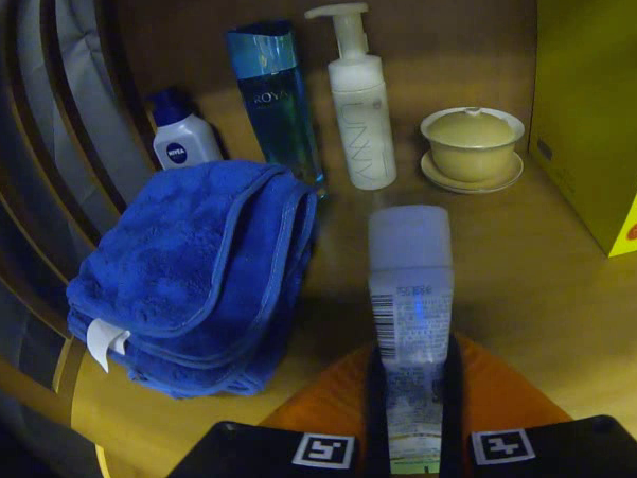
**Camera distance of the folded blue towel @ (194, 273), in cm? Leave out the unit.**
18.4

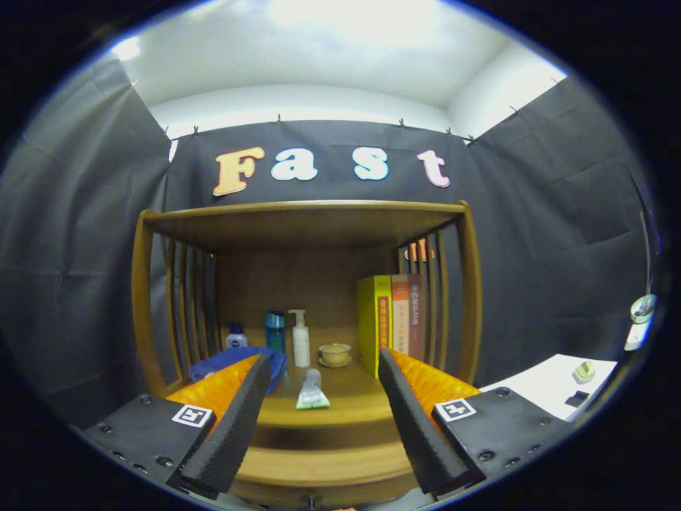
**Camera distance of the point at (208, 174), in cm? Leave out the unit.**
120.9

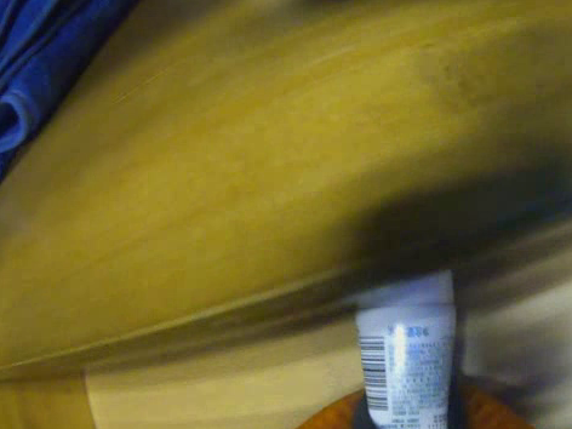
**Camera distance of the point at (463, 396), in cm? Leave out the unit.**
11.1

